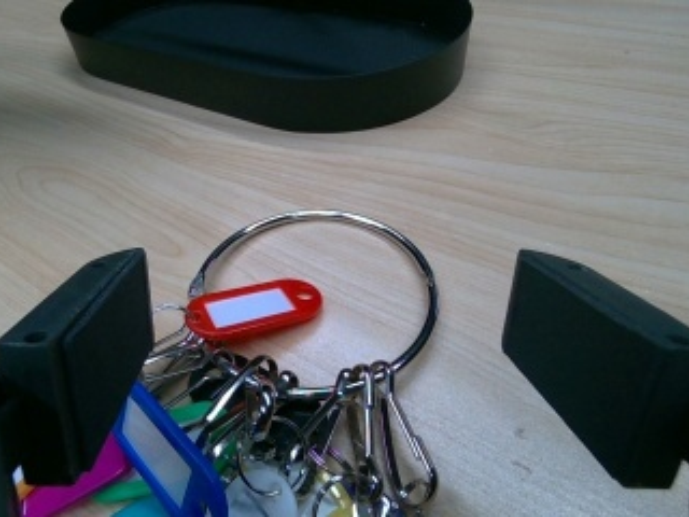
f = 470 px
Can you estimate how long the red tag is? Roughly is fine. Spell it out. -> forty-five millimetres
Seen from the camera, which is farther off, the black oval tray or the red tag? -> the black oval tray
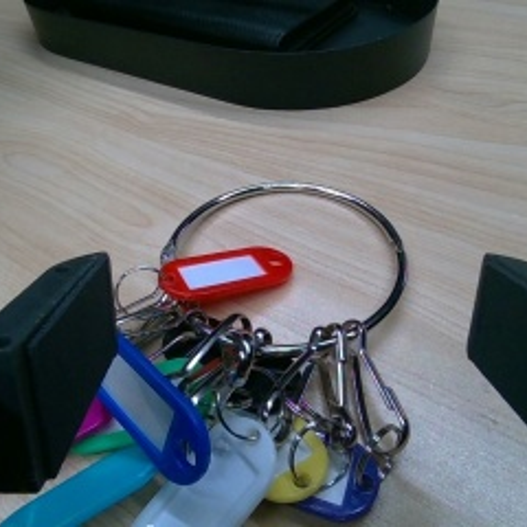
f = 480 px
Seen from the camera, which is farther off, the red tag or the black oval tray? -> the black oval tray
